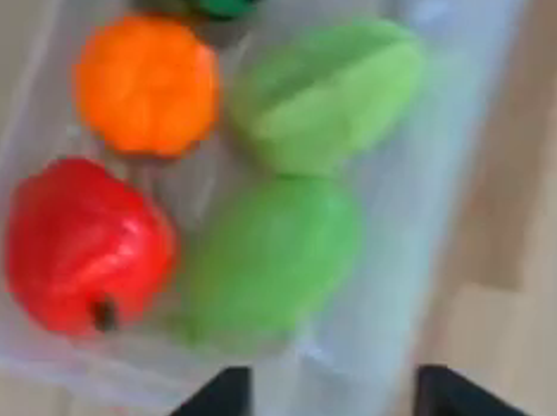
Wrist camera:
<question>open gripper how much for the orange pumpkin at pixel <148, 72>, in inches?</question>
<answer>about 2in</answer>
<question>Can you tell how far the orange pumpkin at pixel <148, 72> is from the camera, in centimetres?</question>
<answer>about 25cm</answer>
